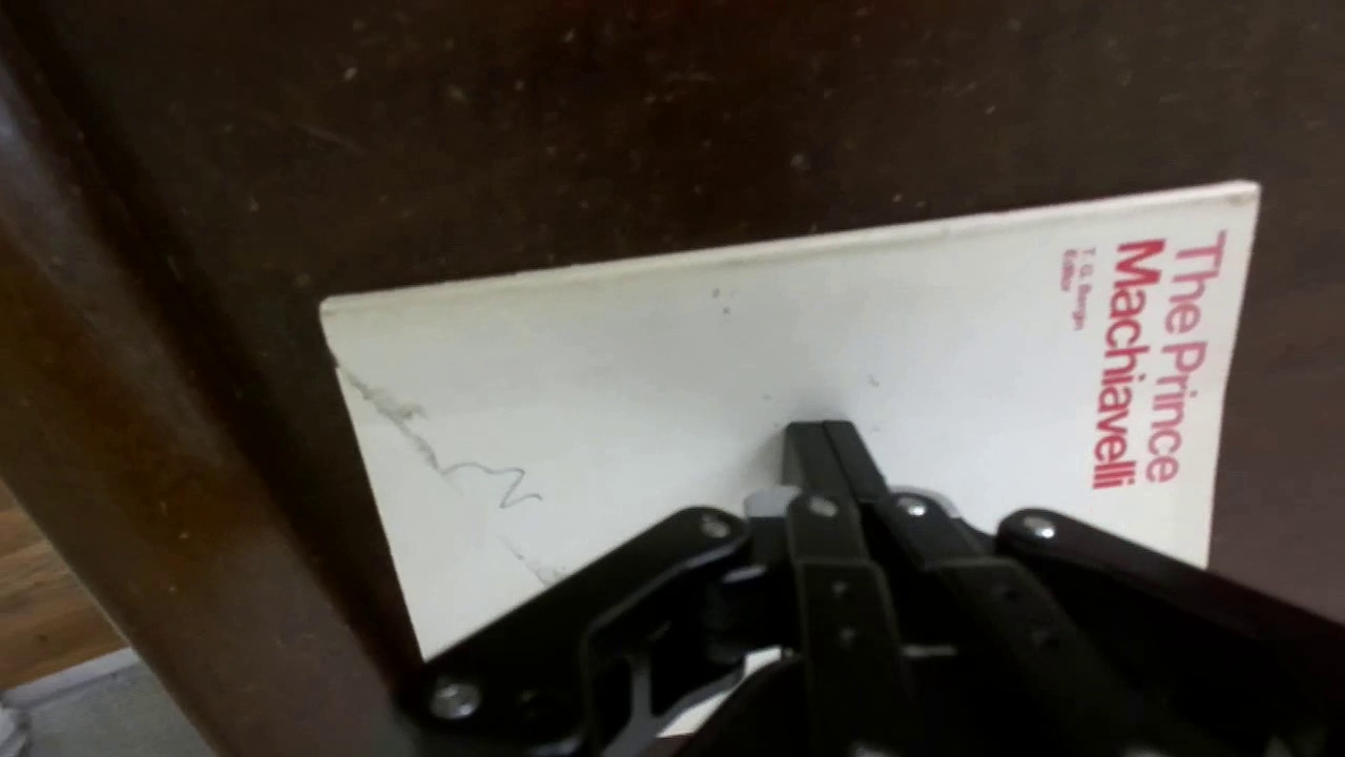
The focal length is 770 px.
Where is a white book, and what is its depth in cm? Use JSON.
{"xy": [576, 395], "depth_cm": 17.0}
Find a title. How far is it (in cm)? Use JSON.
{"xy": [1137, 455], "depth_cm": 17.9}
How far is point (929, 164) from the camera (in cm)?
15.4
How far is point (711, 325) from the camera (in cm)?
16.5
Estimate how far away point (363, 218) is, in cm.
15.5
